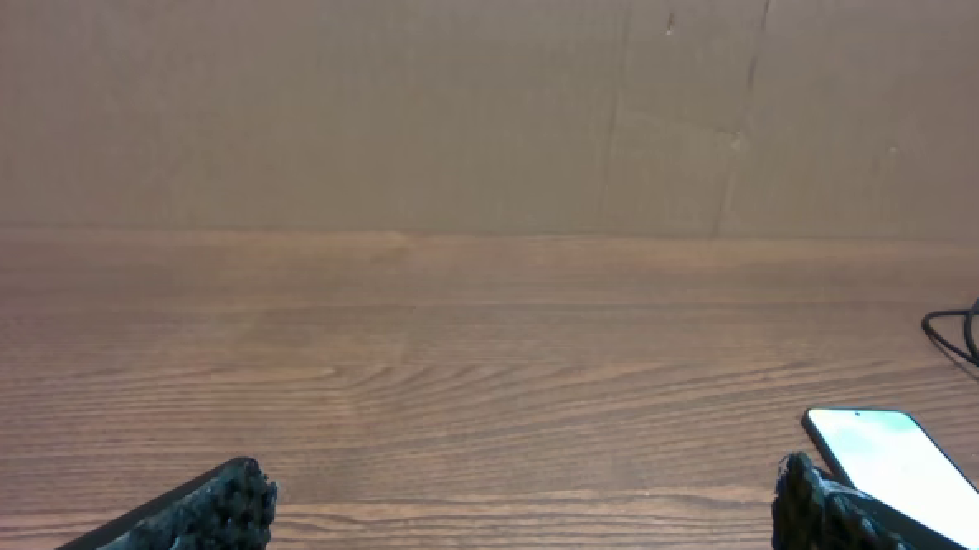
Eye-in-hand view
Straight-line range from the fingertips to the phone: three hundred thirty-five millimetres.
